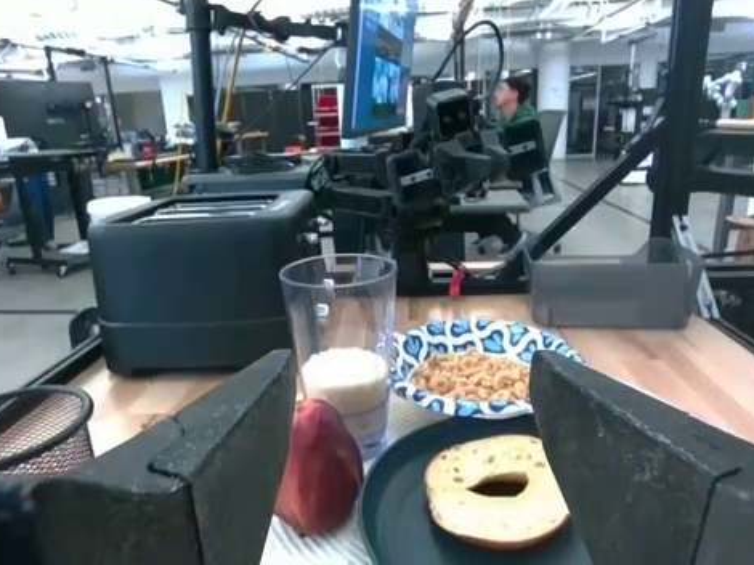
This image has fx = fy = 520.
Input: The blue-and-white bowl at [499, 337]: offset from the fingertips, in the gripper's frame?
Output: 126 mm to the right, then 184 mm down, then 391 mm forward
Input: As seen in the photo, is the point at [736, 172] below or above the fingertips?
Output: Above
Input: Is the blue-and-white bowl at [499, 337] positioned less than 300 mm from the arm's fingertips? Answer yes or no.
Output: No
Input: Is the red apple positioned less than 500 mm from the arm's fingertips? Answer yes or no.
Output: Yes
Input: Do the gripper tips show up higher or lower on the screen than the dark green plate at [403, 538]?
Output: Higher
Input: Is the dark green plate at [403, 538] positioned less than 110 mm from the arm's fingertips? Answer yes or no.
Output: No
